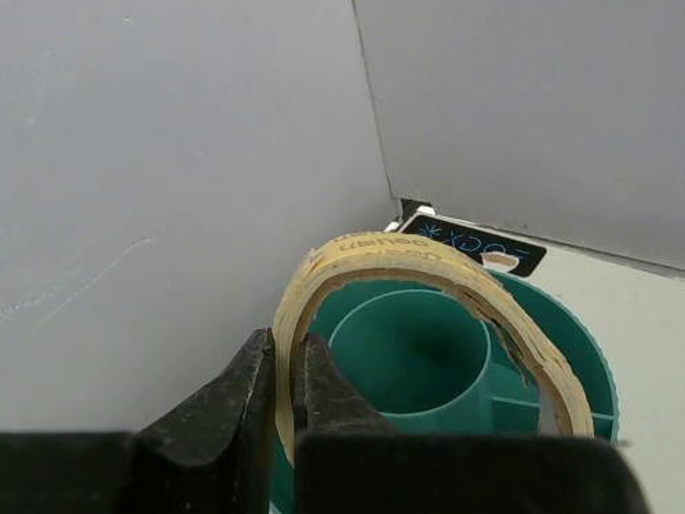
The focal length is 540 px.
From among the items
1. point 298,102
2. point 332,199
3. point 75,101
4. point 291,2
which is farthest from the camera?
point 332,199

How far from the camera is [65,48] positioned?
0.257 metres

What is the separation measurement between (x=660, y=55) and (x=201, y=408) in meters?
0.329

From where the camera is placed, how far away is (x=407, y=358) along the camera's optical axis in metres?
0.246

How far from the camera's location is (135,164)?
0.991 feet

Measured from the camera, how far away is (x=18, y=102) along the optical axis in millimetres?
248

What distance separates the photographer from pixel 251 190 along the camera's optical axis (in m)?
0.374

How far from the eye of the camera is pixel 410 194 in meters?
0.492

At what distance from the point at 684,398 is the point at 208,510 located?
1.013 ft

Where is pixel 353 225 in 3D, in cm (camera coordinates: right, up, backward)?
(0.9, 2.7, -47.7)

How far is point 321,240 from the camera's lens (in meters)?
0.448

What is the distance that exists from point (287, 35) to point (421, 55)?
9.9cm

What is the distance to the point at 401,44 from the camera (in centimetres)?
40.0

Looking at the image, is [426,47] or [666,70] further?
[426,47]

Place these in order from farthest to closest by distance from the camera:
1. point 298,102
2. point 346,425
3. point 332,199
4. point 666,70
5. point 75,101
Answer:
1. point 332,199
2. point 298,102
3. point 666,70
4. point 75,101
5. point 346,425

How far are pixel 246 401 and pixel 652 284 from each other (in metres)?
0.338

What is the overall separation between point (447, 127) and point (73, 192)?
0.273 metres

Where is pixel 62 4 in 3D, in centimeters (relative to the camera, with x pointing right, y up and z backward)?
(-13.2, 11.9, -25.2)

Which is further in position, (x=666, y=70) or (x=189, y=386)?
(x=189, y=386)

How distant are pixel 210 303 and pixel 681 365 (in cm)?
29.0

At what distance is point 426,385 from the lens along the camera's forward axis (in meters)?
0.256

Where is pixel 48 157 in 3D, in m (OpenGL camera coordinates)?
(-0.147, 0.050, -0.264)

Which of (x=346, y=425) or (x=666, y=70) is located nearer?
(x=346, y=425)
